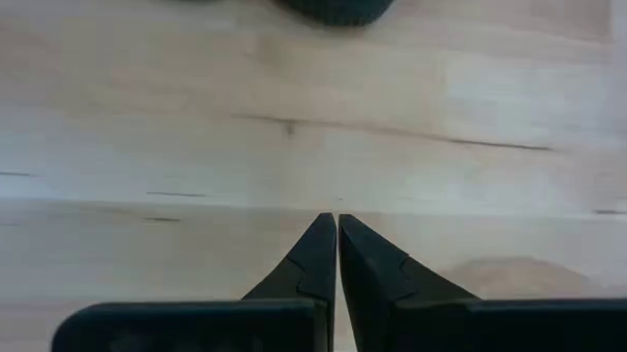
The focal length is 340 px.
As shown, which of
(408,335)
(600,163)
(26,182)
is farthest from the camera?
(600,163)

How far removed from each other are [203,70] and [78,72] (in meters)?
0.06

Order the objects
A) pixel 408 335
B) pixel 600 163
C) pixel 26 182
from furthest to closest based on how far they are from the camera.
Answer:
pixel 600 163
pixel 26 182
pixel 408 335

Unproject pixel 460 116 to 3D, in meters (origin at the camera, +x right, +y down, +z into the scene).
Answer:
(0.081, -0.033, 0.185)

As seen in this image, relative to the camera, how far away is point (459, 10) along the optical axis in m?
0.19

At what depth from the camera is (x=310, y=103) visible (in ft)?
0.58

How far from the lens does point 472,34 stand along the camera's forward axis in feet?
0.62

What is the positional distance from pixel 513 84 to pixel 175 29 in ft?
0.61

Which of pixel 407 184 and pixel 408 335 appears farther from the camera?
pixel 407 184

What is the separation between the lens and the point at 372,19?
0.583ft

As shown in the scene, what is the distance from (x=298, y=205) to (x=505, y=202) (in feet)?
0.38

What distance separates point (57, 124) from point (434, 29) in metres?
0.20

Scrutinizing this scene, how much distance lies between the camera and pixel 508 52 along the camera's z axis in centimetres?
19.1

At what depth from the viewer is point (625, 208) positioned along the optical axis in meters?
0.20

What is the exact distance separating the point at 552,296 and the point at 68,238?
0.830 feet

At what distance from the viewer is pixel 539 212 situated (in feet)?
0.62

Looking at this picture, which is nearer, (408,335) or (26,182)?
(408,335)

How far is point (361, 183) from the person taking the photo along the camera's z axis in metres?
0.18

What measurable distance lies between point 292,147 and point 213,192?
0.04 meters

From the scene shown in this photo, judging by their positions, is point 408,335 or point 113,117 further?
point 113,117

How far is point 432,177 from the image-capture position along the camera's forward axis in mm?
183

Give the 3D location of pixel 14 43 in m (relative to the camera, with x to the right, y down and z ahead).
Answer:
(-0.143, -0.063, 0.158)

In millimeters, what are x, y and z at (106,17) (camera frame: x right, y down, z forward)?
(-103, -79, 164)
